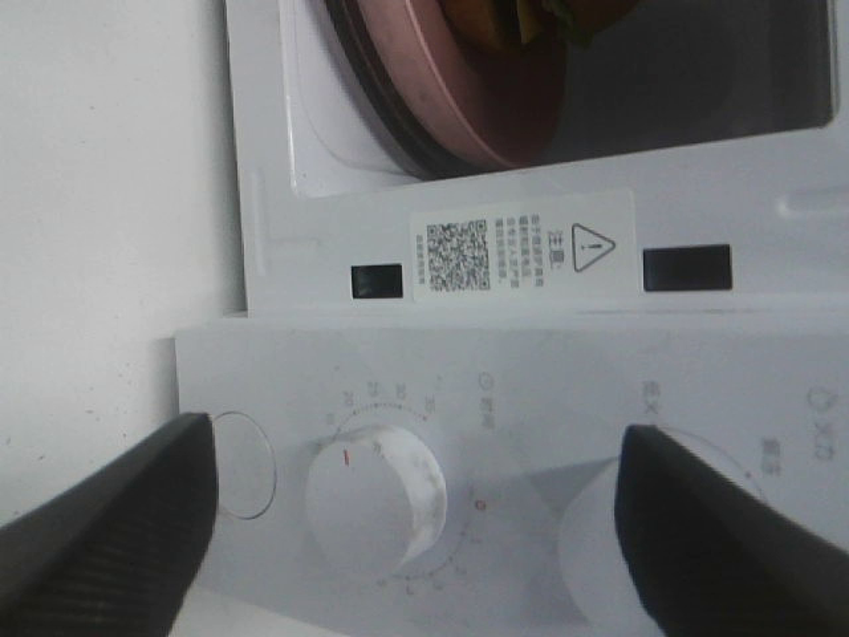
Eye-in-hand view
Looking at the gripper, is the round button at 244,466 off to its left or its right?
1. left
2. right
1. left
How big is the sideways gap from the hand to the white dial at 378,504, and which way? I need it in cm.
Left 1.1 cm.
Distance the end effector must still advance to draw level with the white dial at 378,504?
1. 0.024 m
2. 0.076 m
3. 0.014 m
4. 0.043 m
4. 0.043 m
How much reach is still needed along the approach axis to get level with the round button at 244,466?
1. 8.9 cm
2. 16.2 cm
1. 8.9 cm
